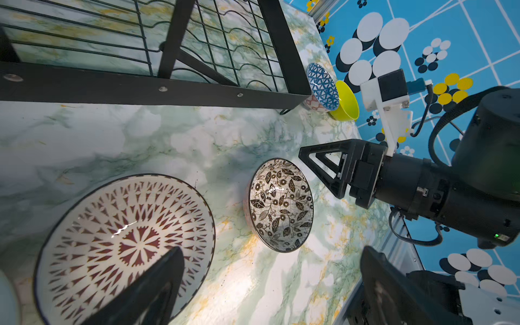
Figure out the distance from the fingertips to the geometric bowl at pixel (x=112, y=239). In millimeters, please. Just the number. 168
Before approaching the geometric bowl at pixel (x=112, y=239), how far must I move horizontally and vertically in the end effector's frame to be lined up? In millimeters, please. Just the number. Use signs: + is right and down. (-147, 57)
